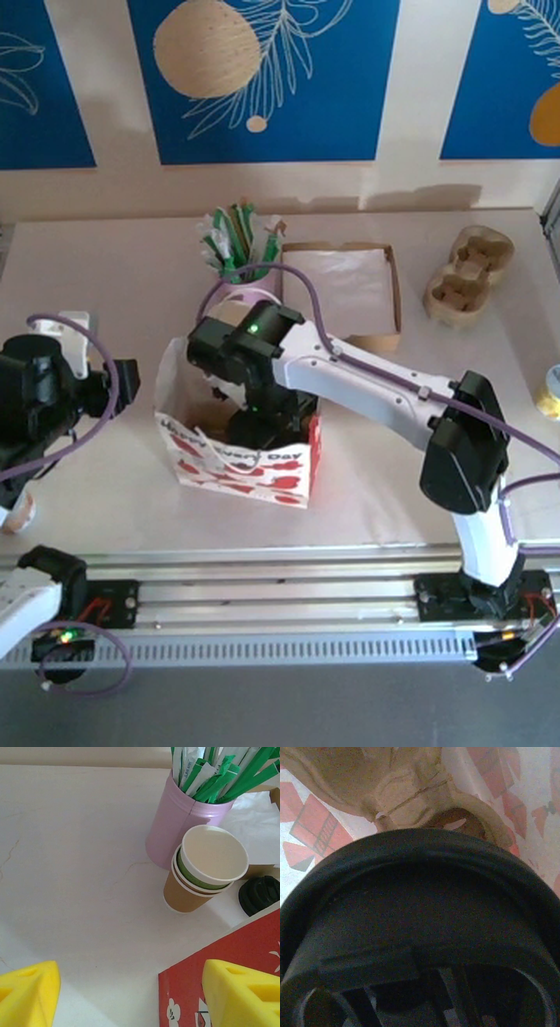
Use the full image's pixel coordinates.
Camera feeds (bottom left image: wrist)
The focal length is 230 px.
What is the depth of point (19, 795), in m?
0.468
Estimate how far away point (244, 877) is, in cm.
43.0
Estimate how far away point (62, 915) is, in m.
0.354
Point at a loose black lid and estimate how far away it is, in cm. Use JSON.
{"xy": [263, 894], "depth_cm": 39.2}
